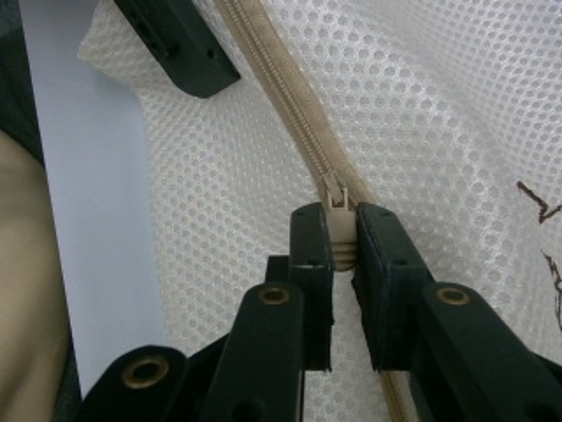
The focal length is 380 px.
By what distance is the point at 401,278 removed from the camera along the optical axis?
72mm

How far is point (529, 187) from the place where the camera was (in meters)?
0.142

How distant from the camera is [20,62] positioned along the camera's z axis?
10.84 inches

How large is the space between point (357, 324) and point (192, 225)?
0.225 feet

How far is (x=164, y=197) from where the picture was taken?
14.1 cm

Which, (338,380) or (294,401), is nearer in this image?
(294,401)

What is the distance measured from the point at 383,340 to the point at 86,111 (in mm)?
155

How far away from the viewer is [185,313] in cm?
12.7

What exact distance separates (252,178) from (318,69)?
0.043m

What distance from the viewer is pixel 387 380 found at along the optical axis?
9.3 cm

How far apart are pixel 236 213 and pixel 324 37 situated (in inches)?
2.58

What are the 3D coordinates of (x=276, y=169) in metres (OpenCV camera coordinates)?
(-0.001, -0.014, 0.129)

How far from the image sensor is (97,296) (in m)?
0.158

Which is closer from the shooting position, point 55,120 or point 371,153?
point 371,153

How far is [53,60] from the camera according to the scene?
175 millimetres

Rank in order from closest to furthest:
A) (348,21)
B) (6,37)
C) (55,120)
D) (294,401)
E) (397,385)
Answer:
(294,401) < (397,385) < (348,21) < (55,120) < (6,37)

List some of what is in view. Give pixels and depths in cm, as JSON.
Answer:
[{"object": "tan zipper", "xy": [287, 92], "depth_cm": 12.7}, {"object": "slider", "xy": [336, 196], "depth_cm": 10.5}]

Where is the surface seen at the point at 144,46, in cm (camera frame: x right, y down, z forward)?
(-5.1, -6.2, 14.7)
